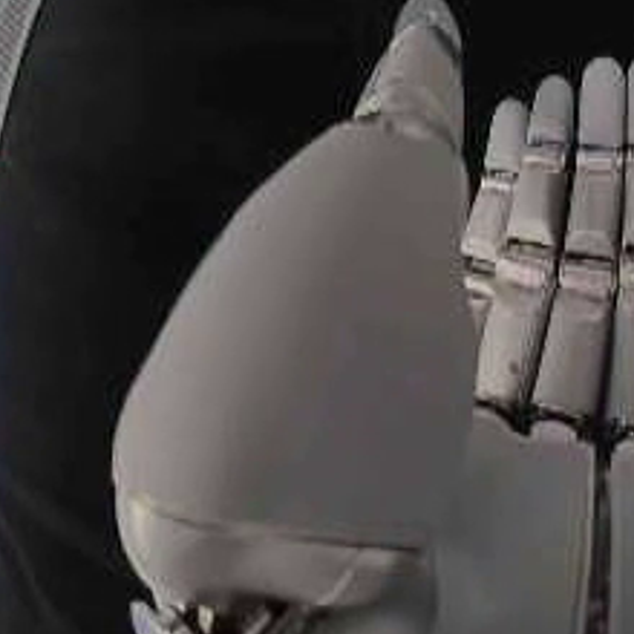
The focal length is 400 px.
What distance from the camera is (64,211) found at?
3.127 feet

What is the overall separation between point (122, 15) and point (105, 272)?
2.037ft

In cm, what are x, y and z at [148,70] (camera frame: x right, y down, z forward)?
(-45.6, -47.3, 87.9)

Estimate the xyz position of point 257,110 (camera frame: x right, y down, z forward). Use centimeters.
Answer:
(-12.7, -32.4, 73.7)

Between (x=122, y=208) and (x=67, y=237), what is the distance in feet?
0.715

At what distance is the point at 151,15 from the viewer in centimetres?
89.8

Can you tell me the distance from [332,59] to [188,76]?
1.220ft

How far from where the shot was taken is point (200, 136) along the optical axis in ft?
2.599

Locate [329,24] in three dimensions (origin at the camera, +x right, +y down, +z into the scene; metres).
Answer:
(0.014, -0.460, 0.680)

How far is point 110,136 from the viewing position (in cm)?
90.9

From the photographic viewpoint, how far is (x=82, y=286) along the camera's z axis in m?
0.895

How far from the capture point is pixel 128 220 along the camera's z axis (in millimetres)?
858

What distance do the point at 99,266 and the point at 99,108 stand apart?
1.196 ft

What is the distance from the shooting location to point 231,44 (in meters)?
0.777

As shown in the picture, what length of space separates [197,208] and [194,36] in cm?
36.5

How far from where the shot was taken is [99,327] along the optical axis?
2.828 ft

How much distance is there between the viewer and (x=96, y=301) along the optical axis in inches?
34.61
